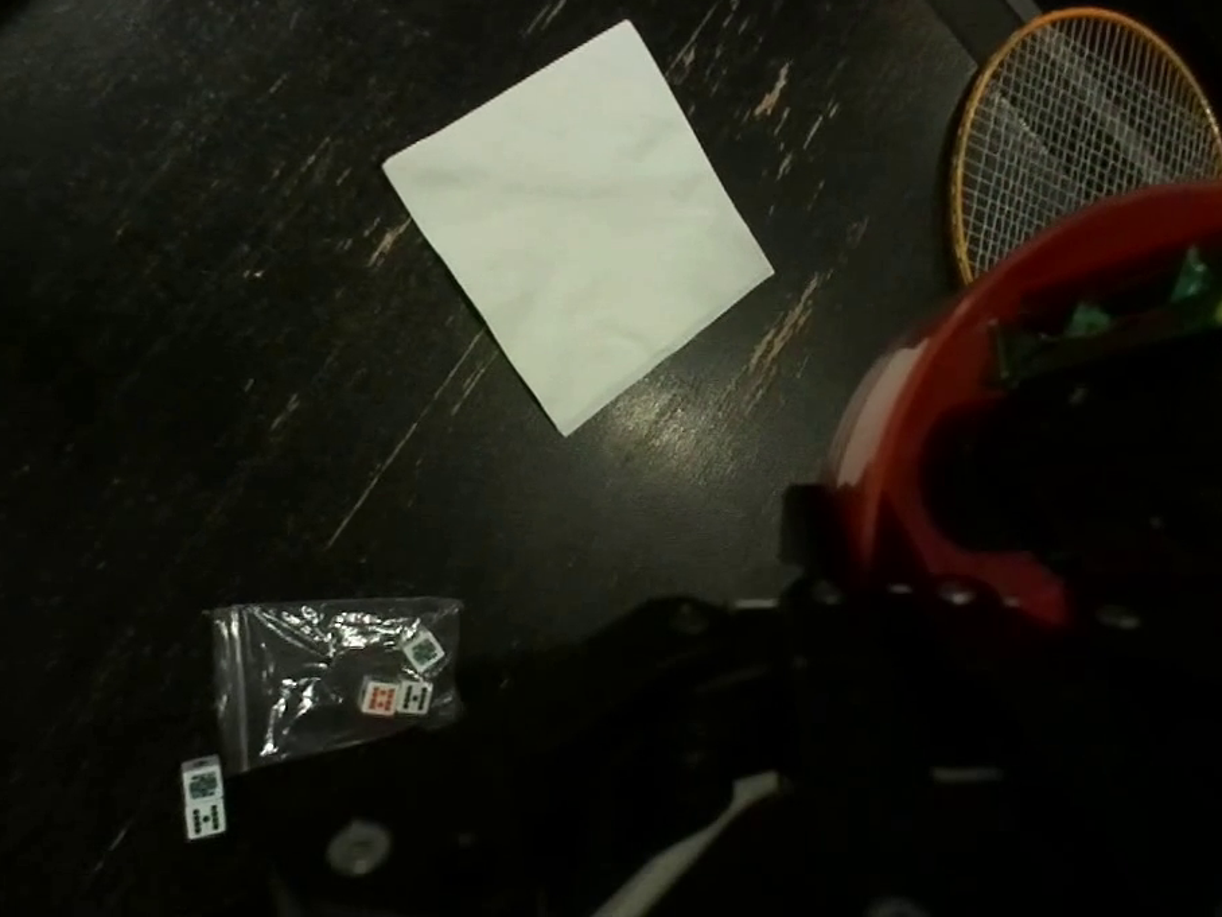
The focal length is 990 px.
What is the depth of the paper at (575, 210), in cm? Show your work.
Physical size ≈ 16.4 cm
Edge pixels: (505, 92), (664, 358)
Size in the image = √((664 - 505)² + (358 - 92)²) = 310 px
Distance = focal length · physical size / size in the image = 990 · 16.4 / 310 = 52.4 cm
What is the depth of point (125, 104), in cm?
43.9
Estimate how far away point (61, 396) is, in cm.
43.4
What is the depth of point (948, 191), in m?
0.63
